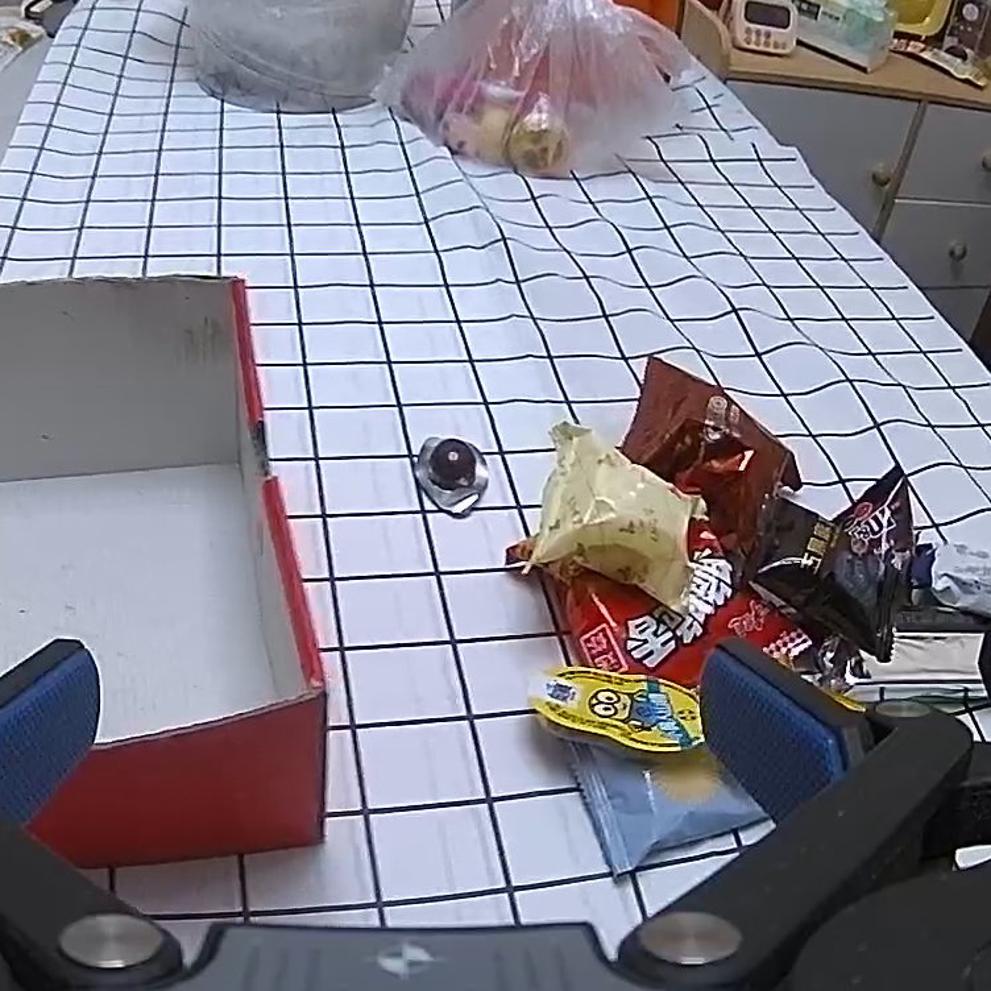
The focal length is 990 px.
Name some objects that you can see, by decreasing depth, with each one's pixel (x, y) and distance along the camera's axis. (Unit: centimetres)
red snack bag: [687, 431]; 44.2 cm
red snack bag: [606, 625]; 39.2 cm
black snack bag: [845, 575]; 38.6 cm
yellow snack package: [604, 513]; 37.6 cm
yellow snack package: [641, 714]; 35.5 cm
blue plastic packet: [638, 807]; 33.4 cm

